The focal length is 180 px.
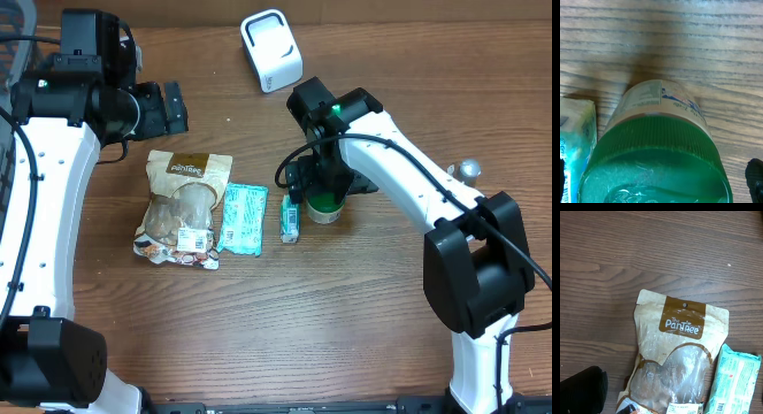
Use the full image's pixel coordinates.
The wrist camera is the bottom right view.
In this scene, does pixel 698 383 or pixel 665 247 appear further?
pixel 665 247

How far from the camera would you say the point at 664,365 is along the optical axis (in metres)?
0.279

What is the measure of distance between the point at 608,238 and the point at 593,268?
0.055 meters

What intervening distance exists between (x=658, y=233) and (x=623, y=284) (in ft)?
0.339

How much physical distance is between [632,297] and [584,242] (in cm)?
11.5

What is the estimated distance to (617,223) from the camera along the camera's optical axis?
31.5 centimetres

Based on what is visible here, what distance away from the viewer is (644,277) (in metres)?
0.314

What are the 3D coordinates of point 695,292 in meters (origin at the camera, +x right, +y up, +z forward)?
(0.060, 0.035, 0.314)

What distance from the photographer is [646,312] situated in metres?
0.293

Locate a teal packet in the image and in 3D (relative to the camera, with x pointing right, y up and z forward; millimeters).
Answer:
(734, 383), at (122, -119, 290)

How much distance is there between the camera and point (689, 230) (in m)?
0.314

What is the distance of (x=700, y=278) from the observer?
0.314m

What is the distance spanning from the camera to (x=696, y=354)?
0.288 m

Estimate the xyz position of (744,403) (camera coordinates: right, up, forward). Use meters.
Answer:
(0.141, -0.156, 0.292)

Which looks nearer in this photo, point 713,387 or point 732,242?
point 713,387

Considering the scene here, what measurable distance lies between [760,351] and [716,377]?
0.337ft

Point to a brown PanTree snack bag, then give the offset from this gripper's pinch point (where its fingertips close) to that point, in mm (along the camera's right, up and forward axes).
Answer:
(677,358), offset (10, -37, 187)

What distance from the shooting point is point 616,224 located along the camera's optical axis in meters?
0.315

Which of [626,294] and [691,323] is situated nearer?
[691,323]
